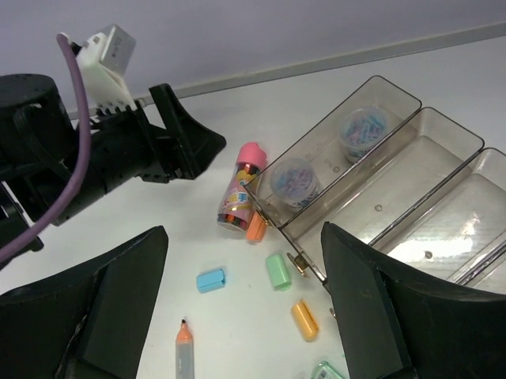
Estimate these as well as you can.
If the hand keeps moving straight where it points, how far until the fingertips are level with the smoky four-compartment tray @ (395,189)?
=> 17.2 centimetres
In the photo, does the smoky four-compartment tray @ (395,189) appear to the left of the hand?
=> no
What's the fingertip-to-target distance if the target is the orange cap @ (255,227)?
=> 28.0 centimetres
